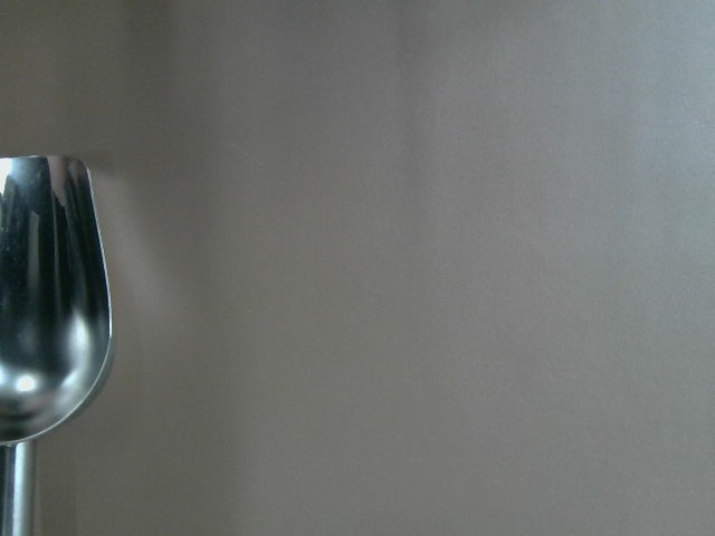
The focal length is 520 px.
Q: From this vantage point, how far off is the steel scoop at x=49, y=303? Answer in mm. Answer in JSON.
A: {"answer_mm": 263}
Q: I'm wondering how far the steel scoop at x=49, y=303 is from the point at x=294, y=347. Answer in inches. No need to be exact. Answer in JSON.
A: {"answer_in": 5}
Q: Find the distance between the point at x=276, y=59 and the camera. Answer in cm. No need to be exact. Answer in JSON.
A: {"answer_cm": 29}
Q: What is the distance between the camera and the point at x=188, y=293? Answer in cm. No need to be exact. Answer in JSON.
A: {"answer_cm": 29}
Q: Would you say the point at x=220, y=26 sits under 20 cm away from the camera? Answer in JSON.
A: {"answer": false}
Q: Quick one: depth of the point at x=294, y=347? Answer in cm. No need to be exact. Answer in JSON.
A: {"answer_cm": 29}
